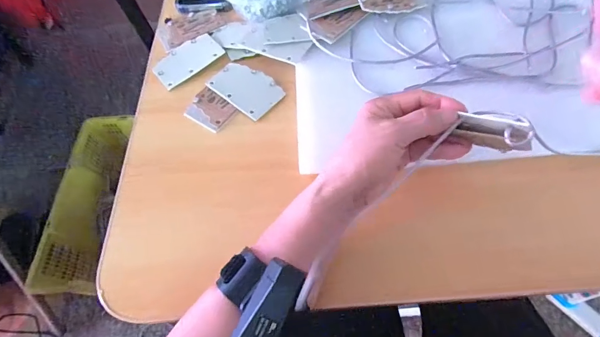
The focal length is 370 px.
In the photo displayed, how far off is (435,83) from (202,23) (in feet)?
1.054

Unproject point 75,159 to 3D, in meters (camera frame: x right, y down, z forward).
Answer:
(-0.571, -0.024, 0.986)

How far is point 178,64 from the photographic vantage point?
18.76 inches

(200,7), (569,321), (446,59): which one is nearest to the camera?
(446,59)

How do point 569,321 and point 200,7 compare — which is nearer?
point 200,7

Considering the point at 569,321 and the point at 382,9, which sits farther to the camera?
the point at 569,321

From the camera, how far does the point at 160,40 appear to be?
1.659 feet

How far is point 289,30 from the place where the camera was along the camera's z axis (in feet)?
1.501

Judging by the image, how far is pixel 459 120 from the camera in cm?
29.2

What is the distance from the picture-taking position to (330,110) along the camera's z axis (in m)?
0.396

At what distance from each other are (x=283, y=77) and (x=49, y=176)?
39.69 inches

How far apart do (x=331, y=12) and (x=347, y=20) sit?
24 mm

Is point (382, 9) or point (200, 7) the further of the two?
point (200, 7)

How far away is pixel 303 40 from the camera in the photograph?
17.66 inches

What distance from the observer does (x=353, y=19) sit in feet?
1.506

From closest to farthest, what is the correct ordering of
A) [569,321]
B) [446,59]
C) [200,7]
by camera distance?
[446,59]
[200,7]
[569,321]

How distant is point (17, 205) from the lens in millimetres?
988

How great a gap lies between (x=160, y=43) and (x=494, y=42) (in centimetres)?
42.3

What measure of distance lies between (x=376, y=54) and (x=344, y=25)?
60 millimetres

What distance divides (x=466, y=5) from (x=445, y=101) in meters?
0.238

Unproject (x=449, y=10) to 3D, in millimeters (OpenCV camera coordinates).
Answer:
(191, -202, 453)

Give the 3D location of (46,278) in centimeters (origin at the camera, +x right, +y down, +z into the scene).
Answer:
(-57.9, 25.4, 89.2)

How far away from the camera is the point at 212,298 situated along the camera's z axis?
295mm
